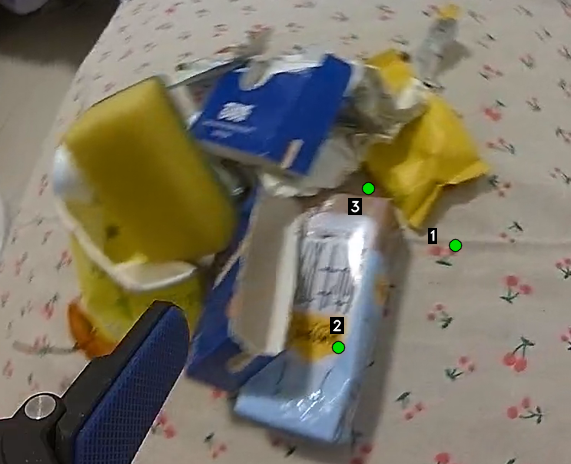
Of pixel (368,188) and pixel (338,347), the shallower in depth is pixel (338,347).
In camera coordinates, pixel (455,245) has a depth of 24.1 cm.
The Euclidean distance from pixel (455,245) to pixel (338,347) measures 8.9 cm.
